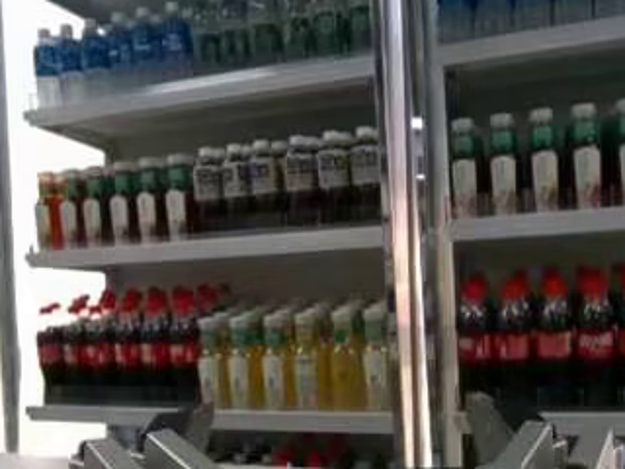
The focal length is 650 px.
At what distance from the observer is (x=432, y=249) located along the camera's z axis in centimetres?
117.8

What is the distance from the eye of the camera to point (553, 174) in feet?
3.85

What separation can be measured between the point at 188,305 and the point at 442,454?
2.023 feet

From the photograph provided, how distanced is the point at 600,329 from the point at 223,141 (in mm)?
1027

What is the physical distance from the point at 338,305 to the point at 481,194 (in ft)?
1.36

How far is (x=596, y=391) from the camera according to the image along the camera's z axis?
43.89 inches

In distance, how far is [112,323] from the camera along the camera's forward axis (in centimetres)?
145.7

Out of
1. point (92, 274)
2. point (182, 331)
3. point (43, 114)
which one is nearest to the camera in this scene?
point (182, 331)

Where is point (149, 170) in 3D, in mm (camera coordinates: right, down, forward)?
(-364, -140, 1467)

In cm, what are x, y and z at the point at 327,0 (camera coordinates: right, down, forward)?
(3.1, -48.1, 137.0)

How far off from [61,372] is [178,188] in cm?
50.5

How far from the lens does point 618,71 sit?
133.7 cm

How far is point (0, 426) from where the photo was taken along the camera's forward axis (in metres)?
2.25

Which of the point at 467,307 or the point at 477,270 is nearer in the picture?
the point at 467,307

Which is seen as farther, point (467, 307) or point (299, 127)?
point (299, 127)

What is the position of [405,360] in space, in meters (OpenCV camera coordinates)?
(0.160, 0.218, 1.109)

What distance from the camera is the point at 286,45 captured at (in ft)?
4.62

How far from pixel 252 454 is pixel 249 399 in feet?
0.71

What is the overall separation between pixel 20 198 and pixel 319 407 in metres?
1.53

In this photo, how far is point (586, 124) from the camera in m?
1.17

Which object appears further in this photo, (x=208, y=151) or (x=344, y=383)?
(x=208, y=151)

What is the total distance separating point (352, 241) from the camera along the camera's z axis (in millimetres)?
1260

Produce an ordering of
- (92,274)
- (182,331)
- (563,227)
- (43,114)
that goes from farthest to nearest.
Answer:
1. (92,274)
2. (43,114)
3. (182,331)
4. (563,227)
